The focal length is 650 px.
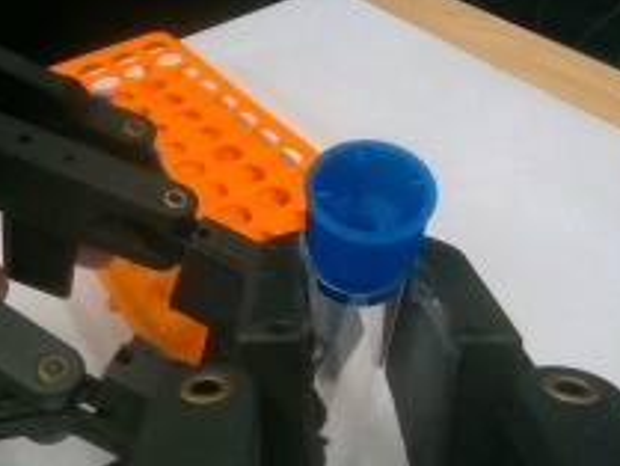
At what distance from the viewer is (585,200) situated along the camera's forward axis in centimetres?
37.5

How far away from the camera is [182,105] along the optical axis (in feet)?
1.24

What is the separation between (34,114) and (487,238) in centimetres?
25.9

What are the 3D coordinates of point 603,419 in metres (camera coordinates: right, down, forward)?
(0.030, 0.019, 0.066)

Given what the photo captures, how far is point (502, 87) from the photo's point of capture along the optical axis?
0.47m

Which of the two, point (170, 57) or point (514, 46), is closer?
point (170, 57)

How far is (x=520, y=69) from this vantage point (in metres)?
0.52

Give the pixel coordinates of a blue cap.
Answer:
(372, 212)

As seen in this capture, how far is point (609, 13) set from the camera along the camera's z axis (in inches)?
56.89

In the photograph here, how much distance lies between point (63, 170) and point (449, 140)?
1.045 ft

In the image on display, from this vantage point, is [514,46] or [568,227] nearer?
[568,227]

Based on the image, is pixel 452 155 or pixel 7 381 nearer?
pixel 7 381

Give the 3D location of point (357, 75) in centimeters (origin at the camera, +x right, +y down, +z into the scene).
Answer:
(3.5, -11.7, 48.8)

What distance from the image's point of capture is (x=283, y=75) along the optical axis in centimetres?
49.3

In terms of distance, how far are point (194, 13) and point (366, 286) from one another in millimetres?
1219

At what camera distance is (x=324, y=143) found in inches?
16.72

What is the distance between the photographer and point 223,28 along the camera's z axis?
0.56m

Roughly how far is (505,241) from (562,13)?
4.402ft
